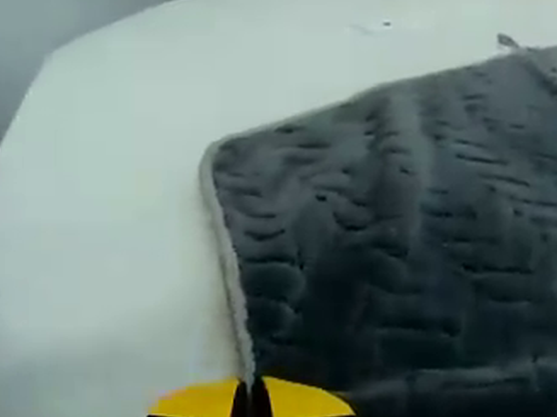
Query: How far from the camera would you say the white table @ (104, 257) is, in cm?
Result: 18 cm
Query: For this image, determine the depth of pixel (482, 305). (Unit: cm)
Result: 12 cm
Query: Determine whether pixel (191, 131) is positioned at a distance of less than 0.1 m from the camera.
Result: No
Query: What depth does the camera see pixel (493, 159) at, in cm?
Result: 18 cm
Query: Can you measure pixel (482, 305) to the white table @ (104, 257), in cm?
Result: 19 cm
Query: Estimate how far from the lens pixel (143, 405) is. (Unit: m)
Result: 0.12 m
